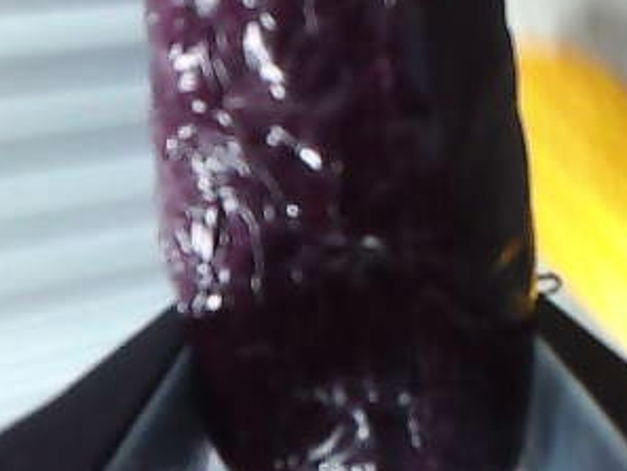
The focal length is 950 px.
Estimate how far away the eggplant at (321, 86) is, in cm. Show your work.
True size ≈ 3.8 cm
Edges: (152, 102), (514, 68)
Size in the image = sqrt((514 - 152)^2 + (102 - 68)^2) = 364 px
Depth = focal length * true size / size in the image = 950 * 3.8 / 364 = 9.9 cm
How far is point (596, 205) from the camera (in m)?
0.231
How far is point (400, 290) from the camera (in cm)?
9.7
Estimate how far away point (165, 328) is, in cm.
11.2
